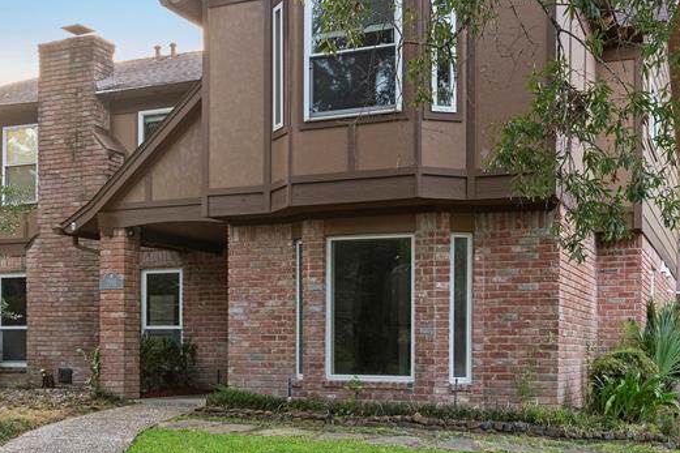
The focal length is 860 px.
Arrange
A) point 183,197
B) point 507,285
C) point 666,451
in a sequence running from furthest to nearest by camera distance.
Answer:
point 183,197 > point 507,285 > point 666,451

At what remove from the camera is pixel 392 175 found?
33.2 ft

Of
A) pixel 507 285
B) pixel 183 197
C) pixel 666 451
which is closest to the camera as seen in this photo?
pixel 666 451

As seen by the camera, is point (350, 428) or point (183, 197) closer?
point (350, 428)

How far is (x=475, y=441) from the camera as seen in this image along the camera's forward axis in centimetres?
877

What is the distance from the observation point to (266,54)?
11374 millimetres

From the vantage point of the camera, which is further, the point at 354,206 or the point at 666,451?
the point at 354,206

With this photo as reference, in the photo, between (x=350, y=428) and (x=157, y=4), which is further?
(x=157, y=4)

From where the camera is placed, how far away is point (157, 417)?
10.4 metres

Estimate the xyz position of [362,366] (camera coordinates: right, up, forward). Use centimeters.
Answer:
(28, -179, 1091)

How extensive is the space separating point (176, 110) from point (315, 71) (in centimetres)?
250

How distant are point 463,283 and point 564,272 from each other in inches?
48.3

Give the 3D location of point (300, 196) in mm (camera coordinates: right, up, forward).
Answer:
(-482, 368, 10586)

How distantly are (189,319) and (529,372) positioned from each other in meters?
7.05

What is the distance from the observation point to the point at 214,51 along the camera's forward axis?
11842 millimetres

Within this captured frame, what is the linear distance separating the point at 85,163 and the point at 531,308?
8990 millimetres

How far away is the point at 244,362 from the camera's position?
11.6 m

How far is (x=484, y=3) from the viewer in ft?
25.0

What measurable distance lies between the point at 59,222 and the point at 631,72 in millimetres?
10165

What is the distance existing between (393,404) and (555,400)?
1919 millimetres

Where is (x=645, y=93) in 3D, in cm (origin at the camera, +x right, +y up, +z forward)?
(247, 107, 699)

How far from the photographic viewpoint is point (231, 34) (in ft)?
38.5

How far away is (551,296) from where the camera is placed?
10159mm
